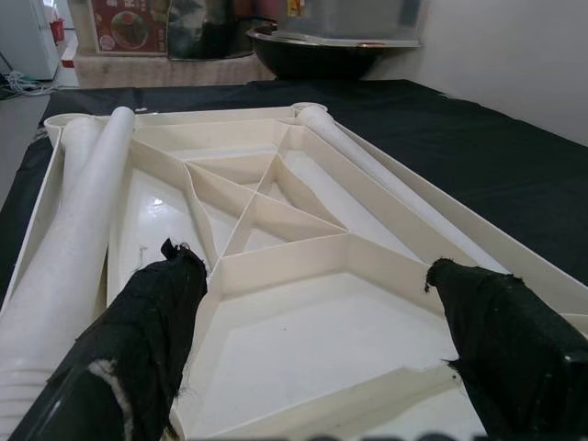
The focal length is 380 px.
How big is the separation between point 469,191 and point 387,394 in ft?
1.017

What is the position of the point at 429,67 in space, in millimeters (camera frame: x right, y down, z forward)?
(318, -368, 902)

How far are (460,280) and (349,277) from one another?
0.206m

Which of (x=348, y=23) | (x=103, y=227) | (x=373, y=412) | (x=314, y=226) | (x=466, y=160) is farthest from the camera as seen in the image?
(x=348, y=23)

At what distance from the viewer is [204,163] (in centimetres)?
40.0

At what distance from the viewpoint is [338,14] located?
0.792 metres

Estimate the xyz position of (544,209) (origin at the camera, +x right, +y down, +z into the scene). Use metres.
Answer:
(0.272, -0.012, 0.412)

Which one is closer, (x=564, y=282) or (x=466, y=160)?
(x=564, y=282)

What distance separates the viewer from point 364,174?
0.398m

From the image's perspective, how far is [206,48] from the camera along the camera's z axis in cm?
104.3

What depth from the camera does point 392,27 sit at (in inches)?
33.70

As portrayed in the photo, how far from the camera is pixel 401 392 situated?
19.3cm

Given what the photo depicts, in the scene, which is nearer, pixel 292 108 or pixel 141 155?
pixel 141 155

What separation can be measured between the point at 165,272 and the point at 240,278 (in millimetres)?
189

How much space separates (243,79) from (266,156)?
75.9 cm

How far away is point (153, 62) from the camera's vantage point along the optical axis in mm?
1001

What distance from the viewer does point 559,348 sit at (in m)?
0.062

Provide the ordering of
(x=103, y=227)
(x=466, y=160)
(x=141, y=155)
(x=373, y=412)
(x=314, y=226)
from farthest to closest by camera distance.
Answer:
(x=466, y=160), (x=141, y=155), (x=314, y=226), (x=103, y=227), (x=373, y=412)

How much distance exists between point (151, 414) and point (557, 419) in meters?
0.071

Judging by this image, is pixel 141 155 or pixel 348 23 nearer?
pixel 141 155

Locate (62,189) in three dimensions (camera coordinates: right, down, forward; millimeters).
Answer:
(-212, -27, 337)

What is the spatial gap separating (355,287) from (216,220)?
0.460ft

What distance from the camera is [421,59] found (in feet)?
3.007
